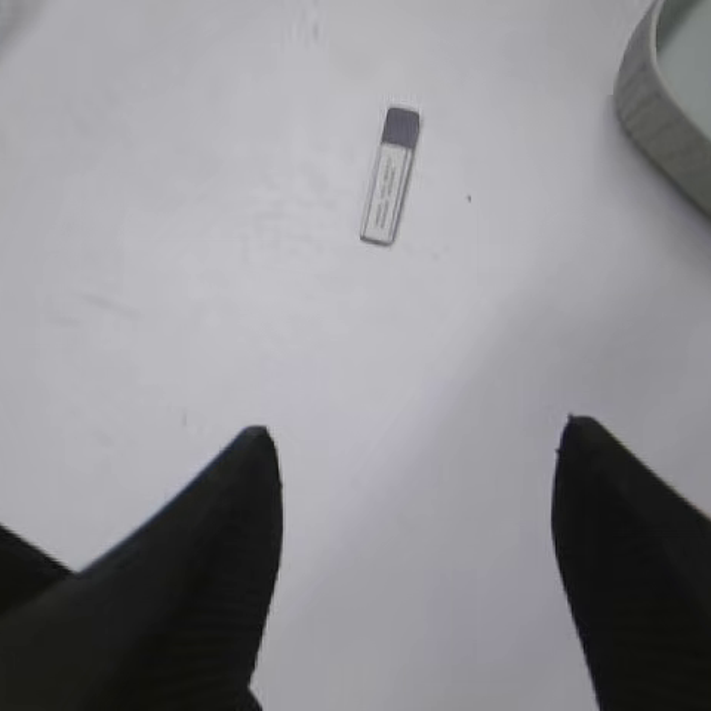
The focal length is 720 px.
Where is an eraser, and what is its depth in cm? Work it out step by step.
Pixel: (391, 174)
Edges: (376, 244), (406, 108)
Size in the image = √((406 - 376)² + (244 - 108)²) = 139 px
Physical size ≈ 6.3 cm
Distance from the camera = focal length · physical size / size in the image = 720 · 6.3 / 139 = 32.6 cm
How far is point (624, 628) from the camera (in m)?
0.090
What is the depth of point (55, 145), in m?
0.333
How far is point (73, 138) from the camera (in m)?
0.333
